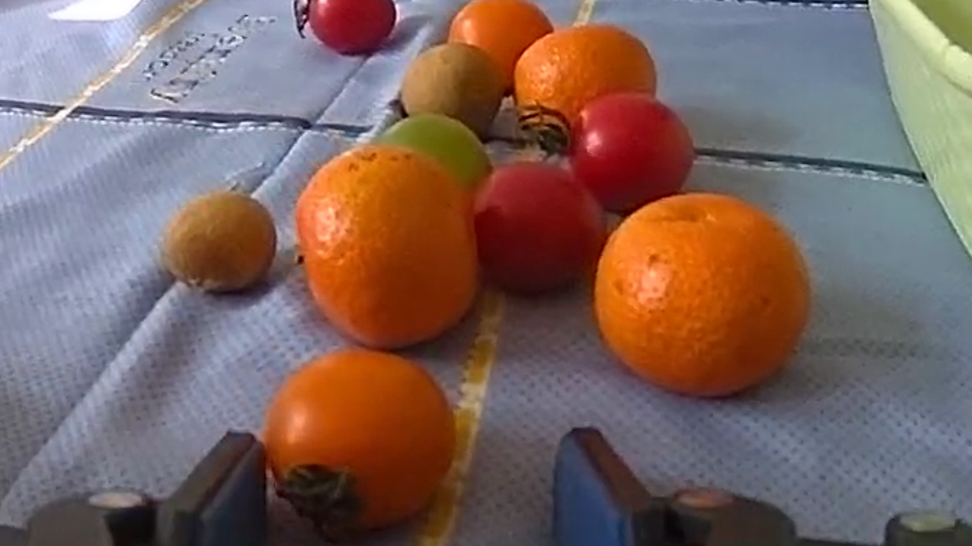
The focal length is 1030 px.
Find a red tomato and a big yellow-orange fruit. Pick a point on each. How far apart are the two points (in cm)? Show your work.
Red tomato: pixel (538, 229), depth ~ 20.5 cm
Big yellow-orange fruit: pixel (386, 222), depth ~ 18.4 cm
Offset in the image plane ~ 3.0 cm
Depth offset = 20.5 - 18.4 = 2.1 cm
Total distance = sqrt(offset in the image plane**2 + depth offset**2) = sqrt(3.0**2 + 2.1**2) = 3.7 cm
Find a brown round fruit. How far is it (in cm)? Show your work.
Position in the image: (219, 241)
Edge pixels: (162, 242), (275, 242)
Span in pixels = 275 - 162 = 113 px
Real span ~ 2.5 cm
Distance = focal length * real span / span in pixels = 1030 * 2.5 / 113 = 22.8 cm
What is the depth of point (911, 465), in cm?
16.0
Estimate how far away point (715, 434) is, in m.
0.172
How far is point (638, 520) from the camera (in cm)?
9.8
